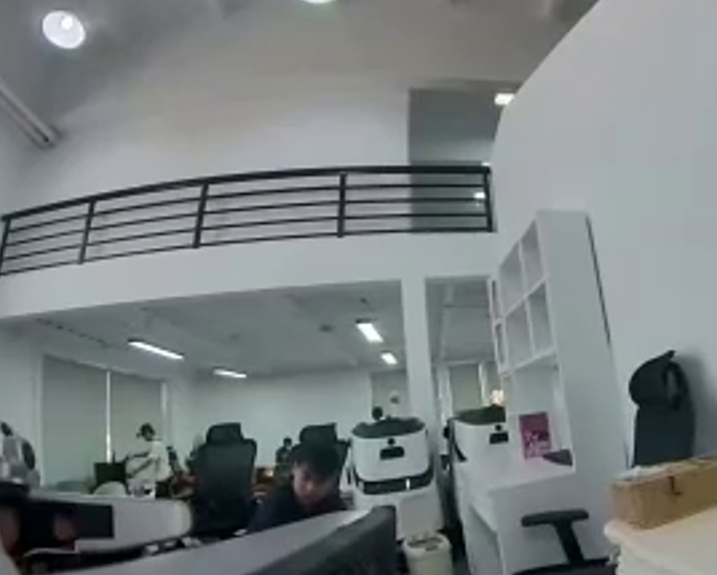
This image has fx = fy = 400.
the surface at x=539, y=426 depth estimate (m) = 2.05
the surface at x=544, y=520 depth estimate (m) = 1.21
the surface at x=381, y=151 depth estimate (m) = 4.79
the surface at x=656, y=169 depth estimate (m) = 1.06
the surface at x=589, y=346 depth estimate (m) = 1.48
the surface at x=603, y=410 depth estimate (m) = 1.38
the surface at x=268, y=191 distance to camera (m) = 4.68
